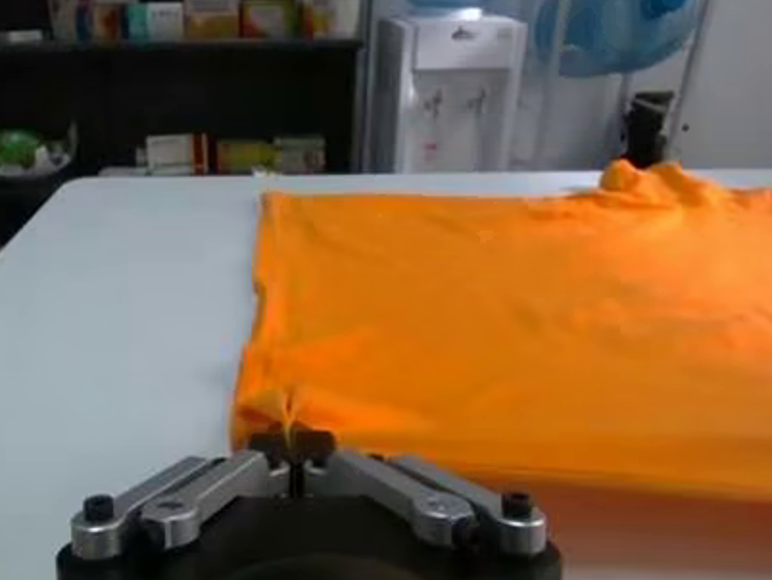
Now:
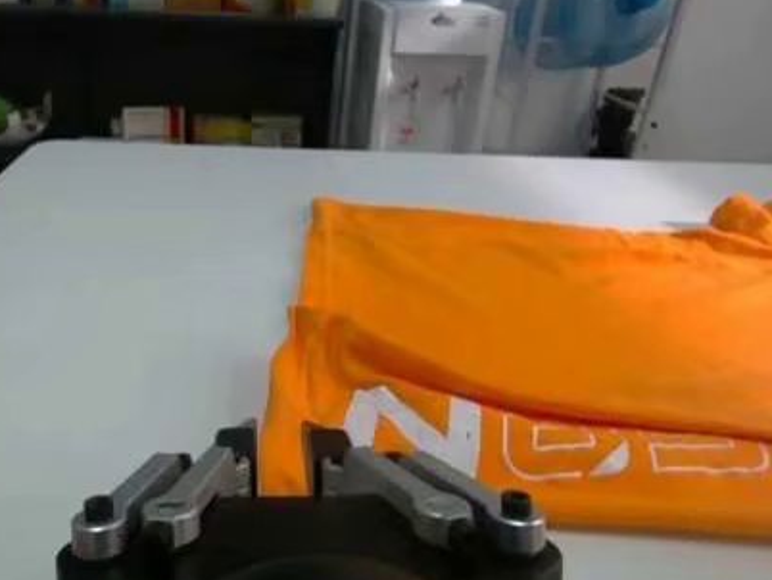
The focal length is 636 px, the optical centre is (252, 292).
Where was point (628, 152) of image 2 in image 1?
[661, 157]
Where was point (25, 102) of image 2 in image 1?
[51, 136]
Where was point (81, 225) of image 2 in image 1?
[114, 265]
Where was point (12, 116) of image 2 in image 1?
[39, 150]
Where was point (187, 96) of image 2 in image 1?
[210, 123]
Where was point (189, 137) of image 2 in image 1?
[212, 163]
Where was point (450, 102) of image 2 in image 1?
[474, 116]
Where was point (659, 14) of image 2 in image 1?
[685, 16]
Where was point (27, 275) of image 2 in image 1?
[64, 320]
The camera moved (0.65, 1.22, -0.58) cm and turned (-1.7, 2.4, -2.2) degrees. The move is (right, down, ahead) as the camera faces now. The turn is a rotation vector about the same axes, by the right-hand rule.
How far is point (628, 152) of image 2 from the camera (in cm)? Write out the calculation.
Match in image 1: (661, 157)
Lens distortion: small
With the camera's turn undone = (661, 157) rotated by (1.7, -2.4, 2.2) degrees = (632, 156)
Disparity in x = 632 - 628 = 4 px, too small to triangulate
Depth ~ 169.2 cm
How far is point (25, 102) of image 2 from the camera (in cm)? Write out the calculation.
Match in image 1: (51, 136)
Lens distortion: small
With the camera's turn undone = (51, 136) rotated by (1.7, -2.4, 2.2) degrees = (26, 105)
Disparity in y = 105 - 102 = 3 px, too small to triangulate
Depth ~ 188.4 cm
